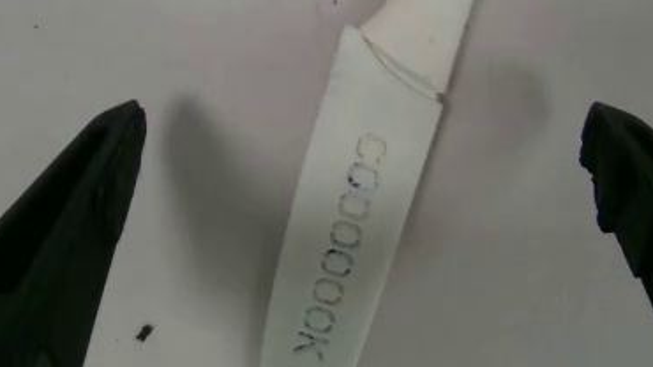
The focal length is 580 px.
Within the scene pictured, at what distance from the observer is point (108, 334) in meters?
0.146

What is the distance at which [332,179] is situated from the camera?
0.128 metres

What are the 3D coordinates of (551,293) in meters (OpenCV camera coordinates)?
(0.055, 0.027, 0.143)

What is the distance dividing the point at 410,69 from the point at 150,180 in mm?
66

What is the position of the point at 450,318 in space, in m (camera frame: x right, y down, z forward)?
(0.030, 0.033, 0.145)

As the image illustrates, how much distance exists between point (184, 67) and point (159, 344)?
6.9cm

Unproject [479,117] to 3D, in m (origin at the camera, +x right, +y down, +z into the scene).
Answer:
(0.036, -0.016, 0.135)

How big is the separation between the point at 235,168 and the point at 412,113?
0.143 ft

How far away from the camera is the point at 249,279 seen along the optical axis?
0.144 meters

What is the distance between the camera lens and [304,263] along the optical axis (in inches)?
5.20

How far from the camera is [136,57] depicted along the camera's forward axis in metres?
0.132

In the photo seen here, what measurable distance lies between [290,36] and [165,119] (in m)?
0.035

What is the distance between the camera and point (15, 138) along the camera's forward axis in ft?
0.445

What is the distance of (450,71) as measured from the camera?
0.133 meters

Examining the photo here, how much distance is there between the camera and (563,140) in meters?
0.136

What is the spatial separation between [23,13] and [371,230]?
0.094 metres

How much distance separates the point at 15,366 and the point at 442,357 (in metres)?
0.104

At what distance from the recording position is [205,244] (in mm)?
142
